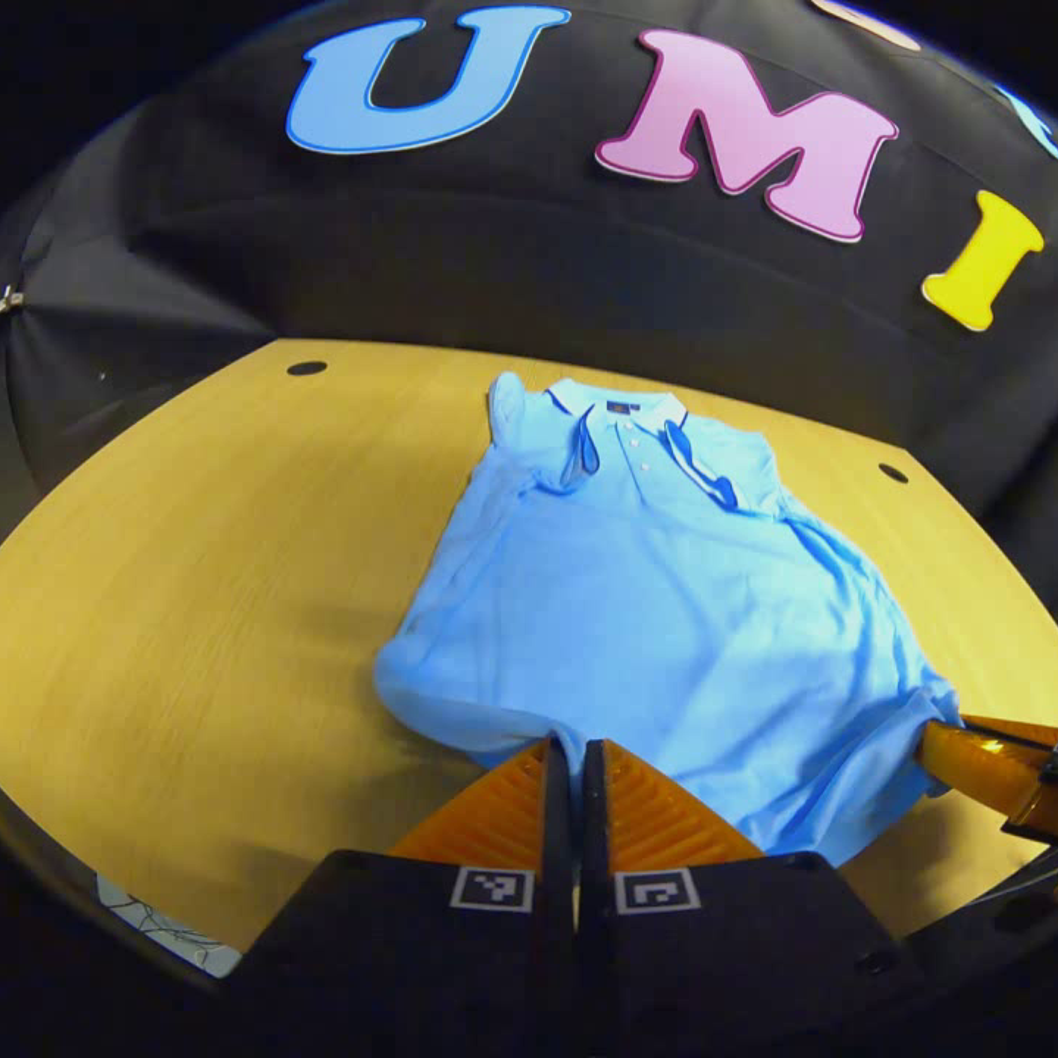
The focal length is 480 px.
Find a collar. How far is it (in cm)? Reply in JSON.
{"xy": [659, 409], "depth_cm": 53.6}
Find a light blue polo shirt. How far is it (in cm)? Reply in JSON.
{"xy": [645, 612], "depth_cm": 28.4}
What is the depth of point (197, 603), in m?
0.210
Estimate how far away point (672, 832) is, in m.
0.082
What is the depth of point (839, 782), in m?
0.167
